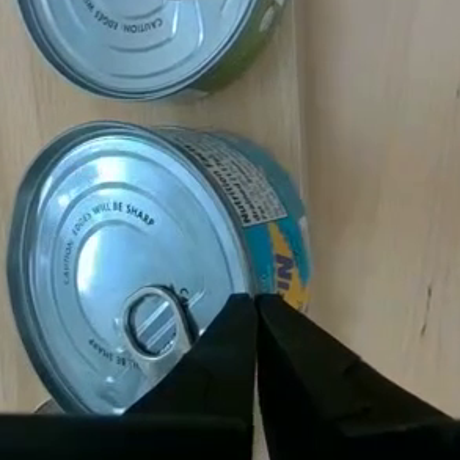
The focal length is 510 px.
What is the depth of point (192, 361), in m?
0.075
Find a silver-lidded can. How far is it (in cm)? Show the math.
Position in the image: (149, 19)
Edges: (27, 24), (273, 24)
Span in pixels = 273 - 27 = 246 px
True span ~ 8.0 cm
Depth = focal length * true span / span in pixels = 510 * 8.0 / 246 = 16.6 cm
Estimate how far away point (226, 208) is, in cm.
11.9
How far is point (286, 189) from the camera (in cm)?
16.1
